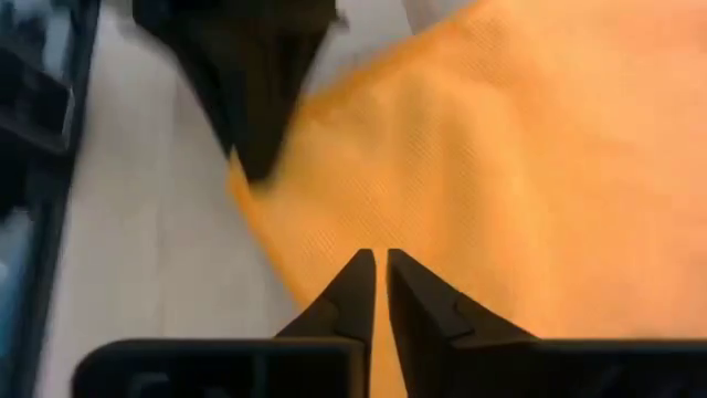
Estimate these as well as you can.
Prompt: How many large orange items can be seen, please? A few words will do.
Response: Just one

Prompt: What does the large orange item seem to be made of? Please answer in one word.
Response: Fabric

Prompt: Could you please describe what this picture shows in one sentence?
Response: A blurry close-up shows a black gripper at the bottom edge near an orange cloth on a pale surface, with another dark object touching the cloth's corner at the upper left.

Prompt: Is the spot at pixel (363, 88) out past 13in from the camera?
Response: No

